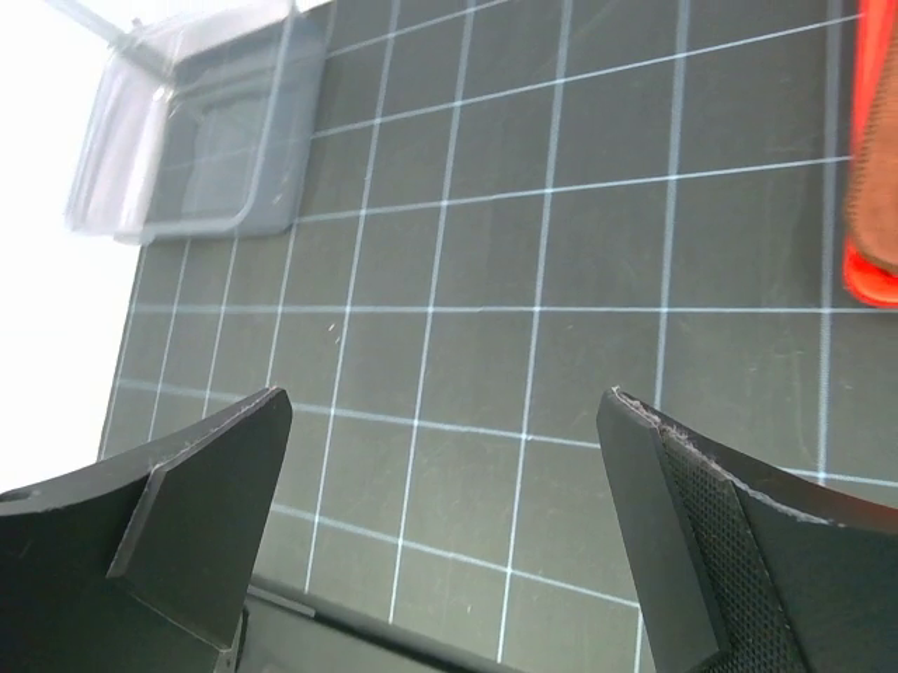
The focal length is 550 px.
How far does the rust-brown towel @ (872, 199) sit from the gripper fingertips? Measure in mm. Approx. 297 millimeters
